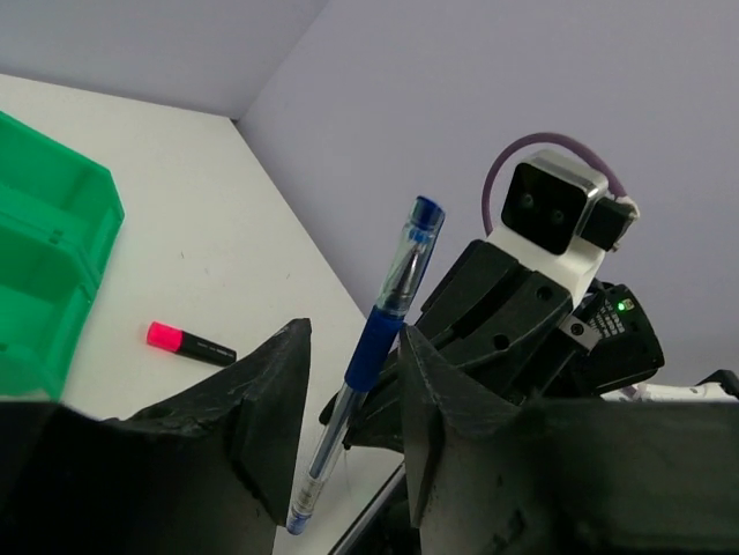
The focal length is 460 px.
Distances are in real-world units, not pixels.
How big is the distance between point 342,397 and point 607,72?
2.143ft

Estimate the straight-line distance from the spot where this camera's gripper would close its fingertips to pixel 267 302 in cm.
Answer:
53.1

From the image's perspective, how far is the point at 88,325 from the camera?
0.451 metres

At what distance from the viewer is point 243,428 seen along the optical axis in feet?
0.243

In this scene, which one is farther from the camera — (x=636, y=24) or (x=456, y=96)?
(x=456, y=96)

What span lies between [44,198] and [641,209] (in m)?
0.743

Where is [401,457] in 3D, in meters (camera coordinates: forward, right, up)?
(0.666, 0.047, -0.259)

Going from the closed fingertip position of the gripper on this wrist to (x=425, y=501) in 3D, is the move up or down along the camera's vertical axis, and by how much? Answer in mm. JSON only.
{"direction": "down", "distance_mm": 18}

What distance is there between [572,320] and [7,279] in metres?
0.468

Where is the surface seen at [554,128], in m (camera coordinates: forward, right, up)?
(0.658, 0.271, 0.223)

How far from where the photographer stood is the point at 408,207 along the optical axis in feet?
2.587

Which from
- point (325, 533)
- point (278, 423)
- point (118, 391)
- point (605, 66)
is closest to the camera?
point (278, 423)

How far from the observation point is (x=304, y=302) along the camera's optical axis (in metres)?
0.722

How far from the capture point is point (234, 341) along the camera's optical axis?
573mm

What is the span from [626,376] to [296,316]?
1.621 feet

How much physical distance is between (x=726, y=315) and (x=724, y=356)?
0.058 m

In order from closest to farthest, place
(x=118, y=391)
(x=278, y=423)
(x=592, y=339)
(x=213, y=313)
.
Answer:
(x=278, y=423) < (x=592, y=339) < (x=118, y=391) < (x=213, y=313)

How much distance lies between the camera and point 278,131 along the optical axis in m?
0.888

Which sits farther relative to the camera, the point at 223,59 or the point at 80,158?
the point at 223,59

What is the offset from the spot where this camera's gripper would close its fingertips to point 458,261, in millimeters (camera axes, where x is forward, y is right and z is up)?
(89, 53, 27)

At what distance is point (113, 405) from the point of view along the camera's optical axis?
425mm

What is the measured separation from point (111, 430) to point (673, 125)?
0.727 m

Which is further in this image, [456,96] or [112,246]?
[456,96]

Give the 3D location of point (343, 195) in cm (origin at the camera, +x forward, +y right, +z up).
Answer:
(84.4, -4.9, 15.9)

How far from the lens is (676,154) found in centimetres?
59.4

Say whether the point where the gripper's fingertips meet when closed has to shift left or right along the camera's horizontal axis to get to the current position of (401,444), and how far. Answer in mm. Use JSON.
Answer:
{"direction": "right", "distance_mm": 19}

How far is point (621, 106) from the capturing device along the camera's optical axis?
613 millimetres
